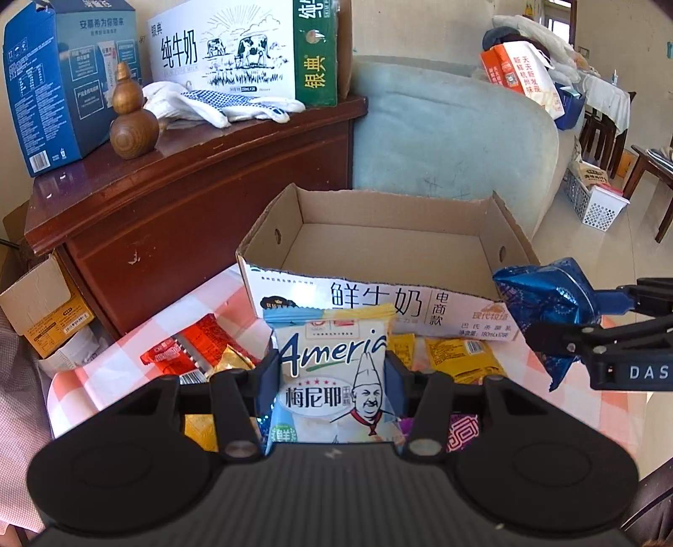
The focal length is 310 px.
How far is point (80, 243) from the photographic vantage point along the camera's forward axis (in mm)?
229

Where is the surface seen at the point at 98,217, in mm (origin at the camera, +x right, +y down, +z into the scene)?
(-214, -60, 223)

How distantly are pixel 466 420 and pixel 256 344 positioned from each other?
0.680 ft

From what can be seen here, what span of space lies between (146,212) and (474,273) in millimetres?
385

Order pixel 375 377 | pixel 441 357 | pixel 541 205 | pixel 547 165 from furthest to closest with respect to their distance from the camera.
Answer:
pixel 541 205 → pixel 547 165 → pixel 441 357 → pixel 375 377

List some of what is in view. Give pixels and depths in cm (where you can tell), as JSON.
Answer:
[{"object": "dark wooden cabinet", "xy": [189, 210], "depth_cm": 31.6}, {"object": "blue carton", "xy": [63, 79]}, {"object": "open cardboard box", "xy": [377, 248], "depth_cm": 40.7}, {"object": "wooden gourd", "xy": [133, 122], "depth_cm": 23.1}, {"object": "red packet", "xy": [184, 349], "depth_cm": 26.2}, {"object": "white packet", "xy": [333, 370], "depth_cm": 13.2}]

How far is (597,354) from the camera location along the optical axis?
0.108 metres

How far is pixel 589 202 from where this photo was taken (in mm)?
1022

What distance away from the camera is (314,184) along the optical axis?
1.497 ft

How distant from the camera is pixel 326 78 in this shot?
321 mm

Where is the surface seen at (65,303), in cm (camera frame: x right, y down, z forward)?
(-39.8, 3.0, 34.0)

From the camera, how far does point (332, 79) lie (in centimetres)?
32.1

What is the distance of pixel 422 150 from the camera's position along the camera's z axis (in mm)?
414

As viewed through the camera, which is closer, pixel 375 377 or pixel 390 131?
pixel 375 377

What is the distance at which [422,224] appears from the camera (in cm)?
42.7

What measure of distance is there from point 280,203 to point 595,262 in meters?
1.231

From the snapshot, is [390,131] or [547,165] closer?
[547,165]

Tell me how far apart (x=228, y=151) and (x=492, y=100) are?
0.323 metres
